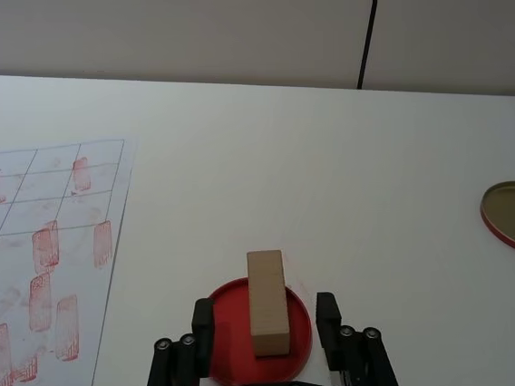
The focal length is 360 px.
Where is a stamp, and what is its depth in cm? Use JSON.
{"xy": [266, 302], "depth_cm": 17.0}
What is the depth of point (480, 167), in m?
0.28
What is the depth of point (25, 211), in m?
0.27
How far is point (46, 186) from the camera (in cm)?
28.5
